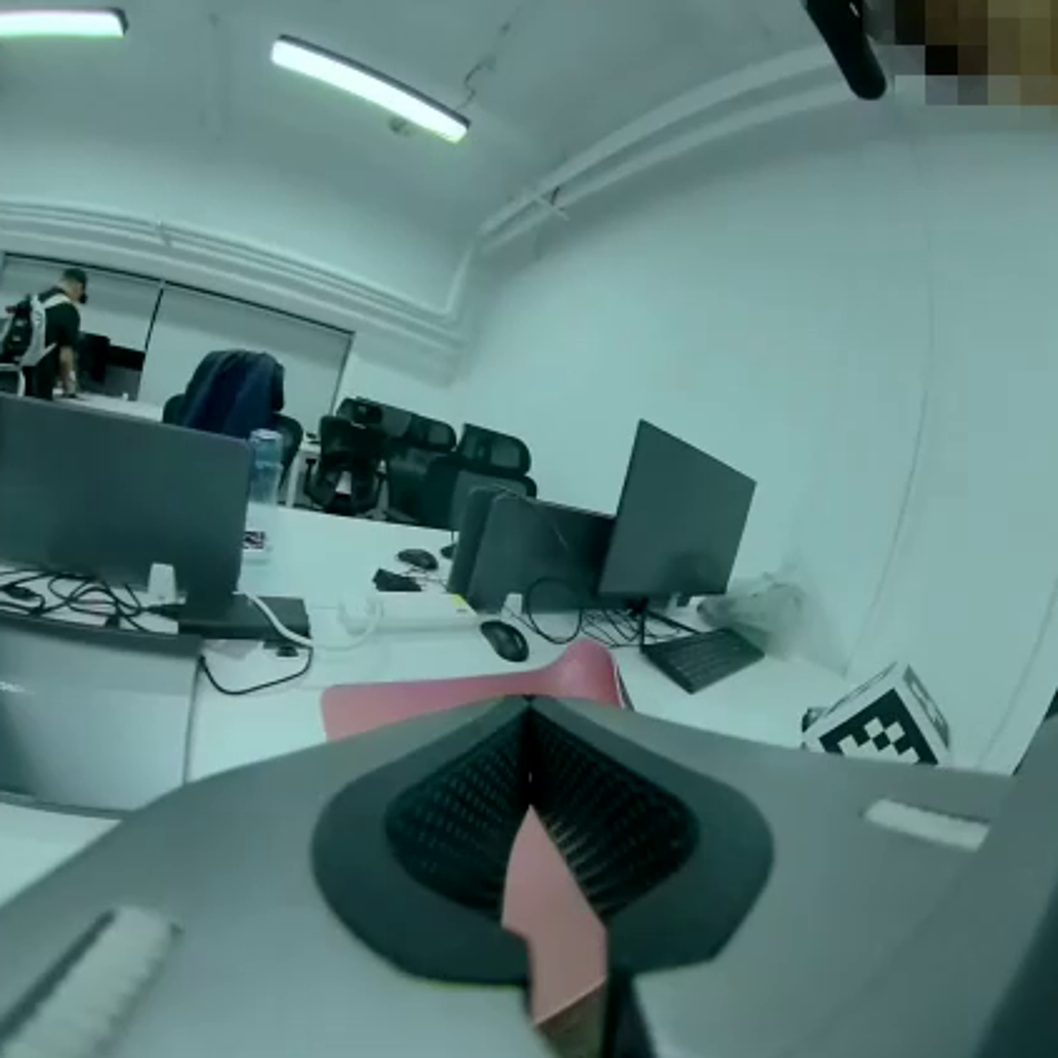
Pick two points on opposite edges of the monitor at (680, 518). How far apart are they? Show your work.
True span ≈ 35.8 cm
Endpoints: (661, 597), (698, 449)
Apparent span = sqrt((698 - 661)^2 + (597 - 449)^2) = 153 px
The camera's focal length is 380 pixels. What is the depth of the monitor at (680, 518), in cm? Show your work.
Depth = focal length * true span / apparent span = 380 * 35.8 / 153 = 88.9 cm
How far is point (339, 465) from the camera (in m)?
2.574
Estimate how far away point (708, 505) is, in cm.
89.1
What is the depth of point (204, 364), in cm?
102.4
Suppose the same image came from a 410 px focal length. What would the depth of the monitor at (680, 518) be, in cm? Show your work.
Depth = focal length * true span / apparent span = 410 * 35.8 / 153 = 95.9 cm
